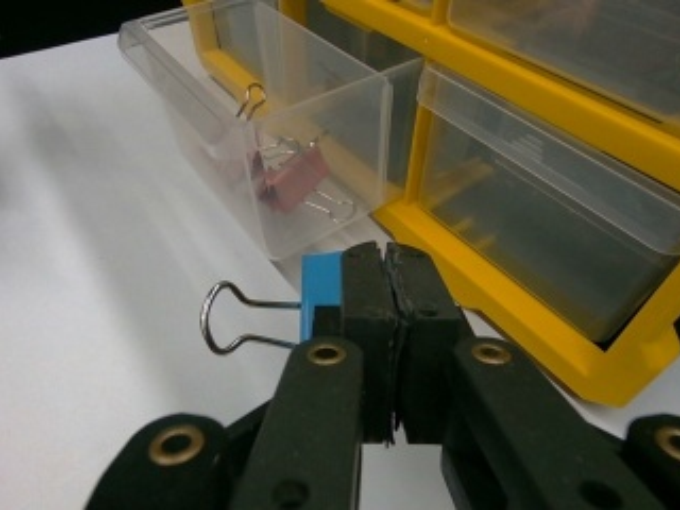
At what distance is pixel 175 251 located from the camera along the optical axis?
264 millimetres

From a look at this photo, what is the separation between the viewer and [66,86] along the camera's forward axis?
0.392 meters

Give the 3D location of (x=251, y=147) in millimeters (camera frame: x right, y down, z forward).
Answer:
(-32, -40, 171)

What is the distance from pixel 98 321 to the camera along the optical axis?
231mm

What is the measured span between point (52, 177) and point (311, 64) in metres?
0.198

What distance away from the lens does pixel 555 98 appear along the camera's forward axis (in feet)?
0.492

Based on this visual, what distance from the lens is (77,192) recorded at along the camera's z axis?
0.983 feet

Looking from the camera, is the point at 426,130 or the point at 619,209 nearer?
the point at 619,209

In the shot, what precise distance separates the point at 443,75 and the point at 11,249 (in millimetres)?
253

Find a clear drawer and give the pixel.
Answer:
[266,117]

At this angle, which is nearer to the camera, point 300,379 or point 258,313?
point 300,379

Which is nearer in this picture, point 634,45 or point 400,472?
point 634,45

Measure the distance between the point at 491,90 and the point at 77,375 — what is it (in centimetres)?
21.5

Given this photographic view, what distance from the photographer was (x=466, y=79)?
0.584 ft

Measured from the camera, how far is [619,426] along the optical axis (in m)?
0.194

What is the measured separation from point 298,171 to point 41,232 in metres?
0.180

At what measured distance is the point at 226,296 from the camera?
0.791 feet

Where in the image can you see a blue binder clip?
[321,294]

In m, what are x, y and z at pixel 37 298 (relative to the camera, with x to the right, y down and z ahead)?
(-0.158, 0.023, 0.241)

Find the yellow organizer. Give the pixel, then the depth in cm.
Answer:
(657, 341), 15.6 cm
